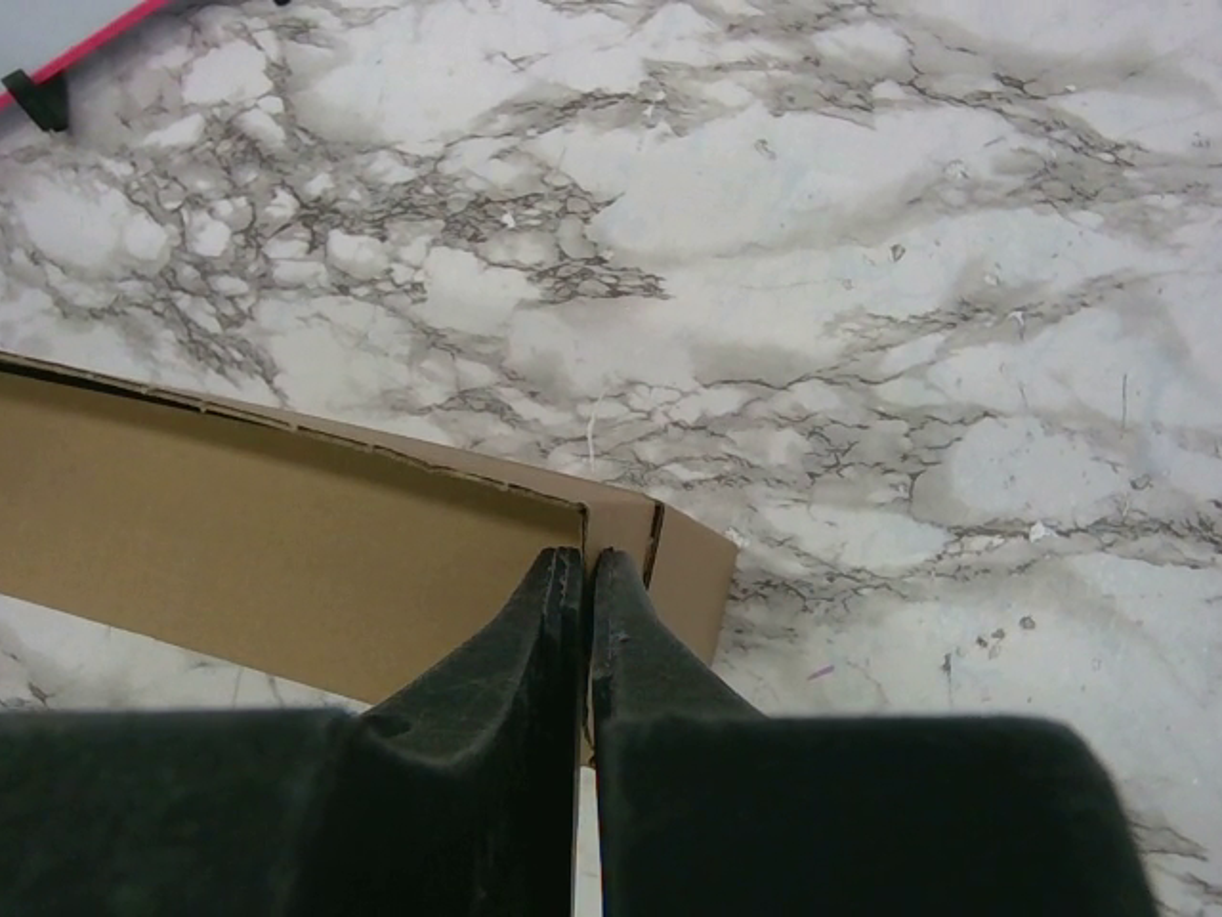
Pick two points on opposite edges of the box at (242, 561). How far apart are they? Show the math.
Real size ≈ 6.4 cm
Edges: (220, 657), (276, 415)
Size in pixels = sqrt((276 - 220)^2 + (657 - 415)^2) = 248 px
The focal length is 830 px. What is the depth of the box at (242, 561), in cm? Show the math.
Distance from the camera = focal length * real size / size in pixels = 830 * 6.4 / 248 = 21.4 cm
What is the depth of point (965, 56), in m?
0.37
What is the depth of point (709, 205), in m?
0.39
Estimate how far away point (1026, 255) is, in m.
0.35
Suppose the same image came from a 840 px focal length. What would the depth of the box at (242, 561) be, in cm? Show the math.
Distance from the camera = focal length * real size / size in pixels = 840 * 6.4 / 248 = 21.7 cm
